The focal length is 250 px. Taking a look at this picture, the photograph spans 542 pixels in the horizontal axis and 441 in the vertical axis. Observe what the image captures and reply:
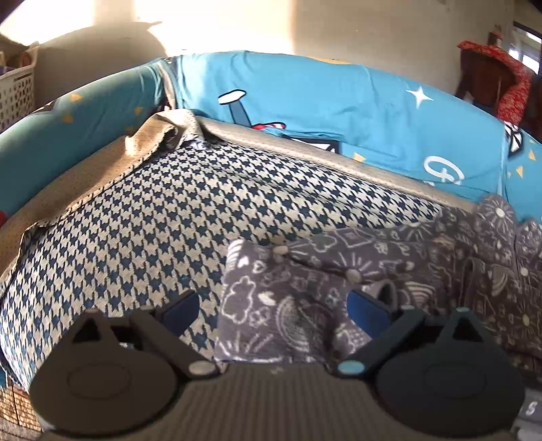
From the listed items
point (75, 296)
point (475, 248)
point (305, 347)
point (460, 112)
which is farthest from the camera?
point (460, 112)

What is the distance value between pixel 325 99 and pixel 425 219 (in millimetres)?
252

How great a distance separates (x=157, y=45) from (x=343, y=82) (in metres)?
0.527

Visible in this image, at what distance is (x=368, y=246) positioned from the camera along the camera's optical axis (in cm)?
25.0

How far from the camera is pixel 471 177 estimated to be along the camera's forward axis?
33.2 cm

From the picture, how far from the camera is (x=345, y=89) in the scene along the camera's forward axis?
360 mm

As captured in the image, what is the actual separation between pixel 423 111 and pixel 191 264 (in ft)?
1.356

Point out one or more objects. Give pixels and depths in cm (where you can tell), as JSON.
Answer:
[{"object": "pale wall", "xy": [236, 26], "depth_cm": 55.2}, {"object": "white perforated basket", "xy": [15, 95]}, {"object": "houndstooth seat cover", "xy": [152, 221], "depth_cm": 29.1}, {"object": "blue star-printed cushion", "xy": [338, 101], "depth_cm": 37.2}]

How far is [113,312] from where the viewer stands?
20.1 cm

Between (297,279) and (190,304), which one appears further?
(297,279)

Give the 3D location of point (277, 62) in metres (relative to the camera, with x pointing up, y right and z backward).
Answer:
(0.309, 0.002, -0.381)

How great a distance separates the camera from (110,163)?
1.177ft

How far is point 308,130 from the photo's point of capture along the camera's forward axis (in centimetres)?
40.4

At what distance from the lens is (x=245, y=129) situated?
1.393ft

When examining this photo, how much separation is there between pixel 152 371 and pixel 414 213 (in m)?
0.368

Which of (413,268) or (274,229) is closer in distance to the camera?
(413,268)

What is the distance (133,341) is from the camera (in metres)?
0.079

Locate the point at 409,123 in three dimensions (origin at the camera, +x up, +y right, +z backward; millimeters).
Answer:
(181, 219, -344)
